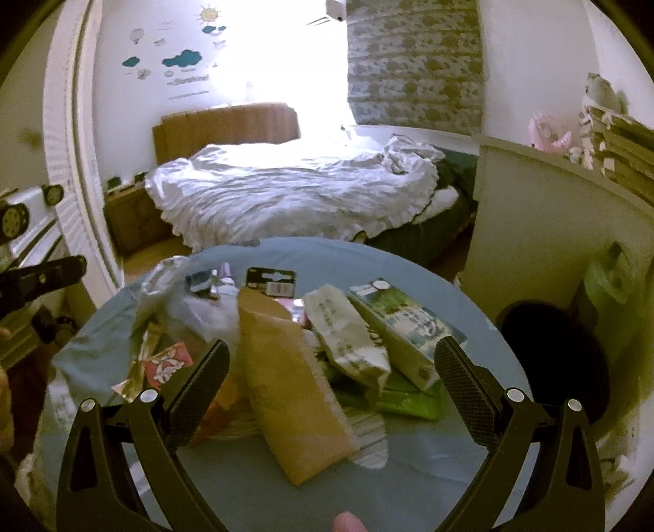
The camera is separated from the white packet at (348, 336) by 7.8 in.
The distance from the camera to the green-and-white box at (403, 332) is 7.7 in.
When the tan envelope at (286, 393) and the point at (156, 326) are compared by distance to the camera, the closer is the tan envelope at (286, 393).
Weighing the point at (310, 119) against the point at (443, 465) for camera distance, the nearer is the point at (443, 465).
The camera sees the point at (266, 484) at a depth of 5.1 in.
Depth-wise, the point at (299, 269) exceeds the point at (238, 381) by 7.9 in.
